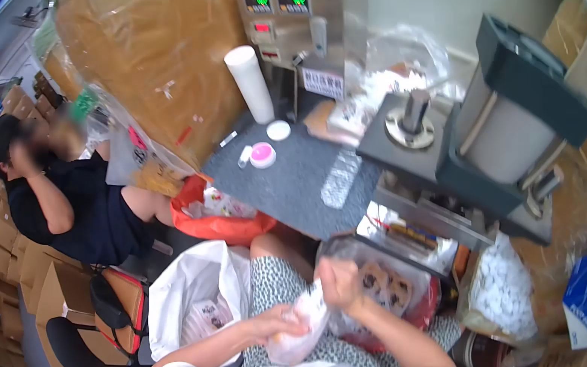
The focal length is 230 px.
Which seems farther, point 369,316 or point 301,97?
point 301,97

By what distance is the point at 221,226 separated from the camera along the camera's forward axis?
65.4 centimetres

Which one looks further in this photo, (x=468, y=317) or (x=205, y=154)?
(x=205, y=154)

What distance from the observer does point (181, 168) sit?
520 millimetres

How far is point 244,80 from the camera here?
47.5 centimetres

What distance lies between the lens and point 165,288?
54.6cm

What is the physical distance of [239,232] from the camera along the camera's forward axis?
646 millimetres

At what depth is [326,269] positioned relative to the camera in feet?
0.963

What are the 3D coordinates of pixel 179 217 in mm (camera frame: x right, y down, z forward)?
(-366, 105, 673)

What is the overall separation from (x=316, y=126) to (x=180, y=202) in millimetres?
504

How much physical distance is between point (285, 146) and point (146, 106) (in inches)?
13.18

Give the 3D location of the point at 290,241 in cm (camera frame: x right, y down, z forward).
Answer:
(-0.9, 18.5, 72.8)

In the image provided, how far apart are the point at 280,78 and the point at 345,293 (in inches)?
20.42

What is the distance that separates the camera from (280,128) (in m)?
0.570

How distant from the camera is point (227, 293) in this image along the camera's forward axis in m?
0.505

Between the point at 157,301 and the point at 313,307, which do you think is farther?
the point at 157,301

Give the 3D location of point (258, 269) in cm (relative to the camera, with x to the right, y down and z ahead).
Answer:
(-9.4, 22.7, 58.3)

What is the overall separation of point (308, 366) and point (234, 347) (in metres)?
0.127

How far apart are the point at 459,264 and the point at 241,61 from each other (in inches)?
23.70

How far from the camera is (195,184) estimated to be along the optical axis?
30.96 inches

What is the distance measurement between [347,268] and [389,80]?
47.2cm
